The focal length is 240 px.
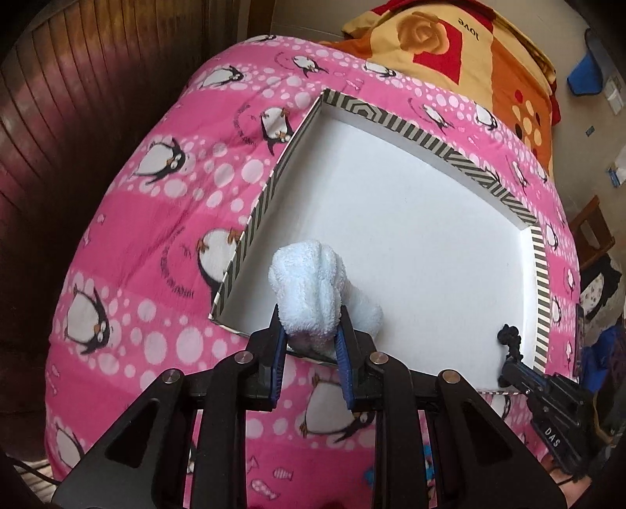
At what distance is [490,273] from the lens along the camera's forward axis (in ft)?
0.684

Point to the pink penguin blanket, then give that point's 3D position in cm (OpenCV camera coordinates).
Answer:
(157, 219), at (-11.1, -2.7, 14.9)

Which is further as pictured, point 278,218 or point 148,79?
point 148,79

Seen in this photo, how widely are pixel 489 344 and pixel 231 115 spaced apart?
0.335 meters

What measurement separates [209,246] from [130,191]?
8.8 centimetres

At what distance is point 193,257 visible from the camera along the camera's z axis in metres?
0.151

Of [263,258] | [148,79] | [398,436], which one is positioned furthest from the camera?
[148,79]

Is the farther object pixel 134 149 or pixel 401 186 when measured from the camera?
pixel 134 149

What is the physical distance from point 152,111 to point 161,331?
1.270 feet

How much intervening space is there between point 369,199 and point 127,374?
0.769ft

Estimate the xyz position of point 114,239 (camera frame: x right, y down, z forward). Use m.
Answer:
(-0.146, -0.013, 0.137)

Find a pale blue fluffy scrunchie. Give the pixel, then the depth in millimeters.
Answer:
(313, 286), 106 millimeters

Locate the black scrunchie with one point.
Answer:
(511, 339)

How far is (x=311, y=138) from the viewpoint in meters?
0.209

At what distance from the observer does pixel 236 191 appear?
176 mm

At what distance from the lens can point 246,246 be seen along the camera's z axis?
0.155m

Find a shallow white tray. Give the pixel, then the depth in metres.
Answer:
(411,219), 0.204 metres

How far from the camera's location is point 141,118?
0.919 feet

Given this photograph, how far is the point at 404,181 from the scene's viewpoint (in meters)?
0.218

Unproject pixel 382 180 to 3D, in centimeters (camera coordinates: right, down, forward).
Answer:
(6.8, -7.1, 21.1)

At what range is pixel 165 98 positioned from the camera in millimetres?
312
